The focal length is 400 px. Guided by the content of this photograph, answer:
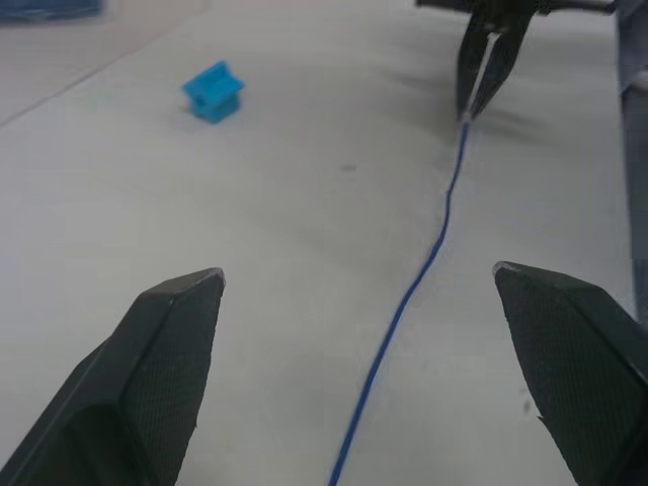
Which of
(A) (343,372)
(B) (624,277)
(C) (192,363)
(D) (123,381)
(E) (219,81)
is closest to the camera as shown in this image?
(D) (123,381)

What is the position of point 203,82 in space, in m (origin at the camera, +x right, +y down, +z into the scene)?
(-0.081, -0.107, 0.266)

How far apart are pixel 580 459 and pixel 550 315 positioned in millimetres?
25

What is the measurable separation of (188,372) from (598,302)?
0.077 metres

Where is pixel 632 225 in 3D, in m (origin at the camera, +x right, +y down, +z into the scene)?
(0.178, -0.010, 0.227)

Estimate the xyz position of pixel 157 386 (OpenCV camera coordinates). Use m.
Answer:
(-0.027, 0.023, 0.064)

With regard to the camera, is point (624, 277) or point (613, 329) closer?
point (613, 329)

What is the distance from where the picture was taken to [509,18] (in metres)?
0.234

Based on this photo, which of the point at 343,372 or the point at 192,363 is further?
the point at 343,372

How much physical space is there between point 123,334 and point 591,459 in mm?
80

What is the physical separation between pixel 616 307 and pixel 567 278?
0.037 ft

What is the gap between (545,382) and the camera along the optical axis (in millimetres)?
78

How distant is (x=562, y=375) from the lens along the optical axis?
0.073 metres

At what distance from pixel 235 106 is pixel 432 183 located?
0.502 feet

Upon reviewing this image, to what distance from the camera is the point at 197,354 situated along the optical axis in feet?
0.268

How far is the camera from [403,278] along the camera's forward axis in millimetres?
195

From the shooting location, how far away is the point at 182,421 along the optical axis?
7.4 centimetres

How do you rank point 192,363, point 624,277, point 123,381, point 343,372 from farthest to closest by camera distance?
point 624,277 > point 343,372 > point 192,363 > point 123,381

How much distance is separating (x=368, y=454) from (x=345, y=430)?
0.011m

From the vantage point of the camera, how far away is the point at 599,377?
6.4cm

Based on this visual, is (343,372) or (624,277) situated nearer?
(343,372)

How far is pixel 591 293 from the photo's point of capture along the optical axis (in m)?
0.073

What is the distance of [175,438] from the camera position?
7.0 cm
